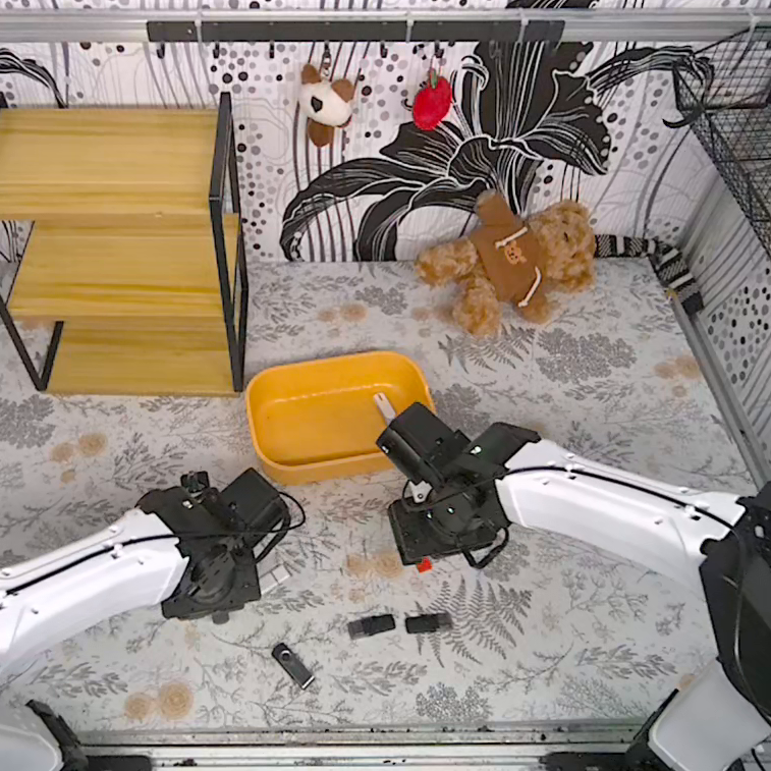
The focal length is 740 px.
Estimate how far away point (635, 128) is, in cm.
109.5
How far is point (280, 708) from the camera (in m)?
0.81
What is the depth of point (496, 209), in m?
1.17
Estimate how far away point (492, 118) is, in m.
1.08
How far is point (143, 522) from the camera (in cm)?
59.1
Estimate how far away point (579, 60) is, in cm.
100.8
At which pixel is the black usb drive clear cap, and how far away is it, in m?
(362, 627), 0.860 m
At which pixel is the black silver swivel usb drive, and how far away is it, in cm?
(298, 672), 82.5 cm
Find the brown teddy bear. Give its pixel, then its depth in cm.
(514, 261), 113.3 cm
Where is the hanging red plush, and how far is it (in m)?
(433, 102), 0.963 m
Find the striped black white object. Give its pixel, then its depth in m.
(669, 263), 1.231 m
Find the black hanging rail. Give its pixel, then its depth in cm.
(532, 33), 92.7 cm
